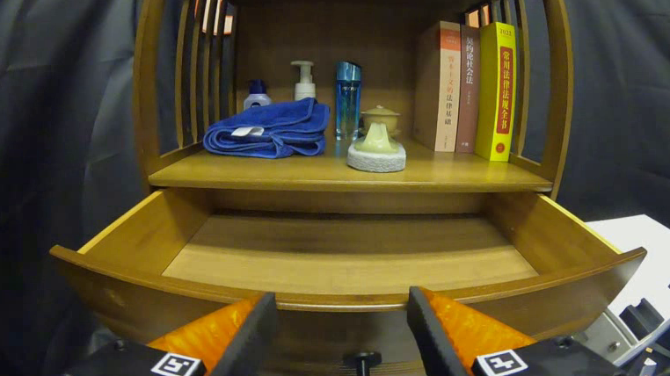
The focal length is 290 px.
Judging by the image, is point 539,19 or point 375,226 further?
point 539,19

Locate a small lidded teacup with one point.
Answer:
(381, 118)

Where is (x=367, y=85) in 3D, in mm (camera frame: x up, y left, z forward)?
(269, -73, 618)

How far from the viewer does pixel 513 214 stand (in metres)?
0.390

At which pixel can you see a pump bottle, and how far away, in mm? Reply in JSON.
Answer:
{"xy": [303, 81], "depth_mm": 582}

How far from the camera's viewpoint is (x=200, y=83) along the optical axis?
0.451m

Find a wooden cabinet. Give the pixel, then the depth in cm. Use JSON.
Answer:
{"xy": [350, 73], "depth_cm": 54.8}

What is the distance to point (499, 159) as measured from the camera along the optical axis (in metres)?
0.439

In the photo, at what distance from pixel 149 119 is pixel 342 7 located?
0.520 metres

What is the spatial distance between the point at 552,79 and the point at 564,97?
3.9 cm

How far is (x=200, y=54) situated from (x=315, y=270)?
45.0 centimetres

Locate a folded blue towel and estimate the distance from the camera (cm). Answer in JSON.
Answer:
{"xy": [270, 129], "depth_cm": 42.2}

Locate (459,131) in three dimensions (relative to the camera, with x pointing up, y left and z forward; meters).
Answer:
(0.119, -0.229, 0.487)

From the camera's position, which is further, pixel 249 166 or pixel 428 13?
pixel 428 13

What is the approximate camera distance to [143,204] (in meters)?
0.289

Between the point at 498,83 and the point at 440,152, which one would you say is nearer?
the point at 498,83

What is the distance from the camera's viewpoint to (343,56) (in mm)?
593

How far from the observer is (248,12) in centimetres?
54.4

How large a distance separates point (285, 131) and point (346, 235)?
20.2cm

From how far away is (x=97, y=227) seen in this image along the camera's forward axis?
74.4cm

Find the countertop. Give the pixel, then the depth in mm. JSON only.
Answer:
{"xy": [456, 176], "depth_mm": 346}

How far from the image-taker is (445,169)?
1.226ft
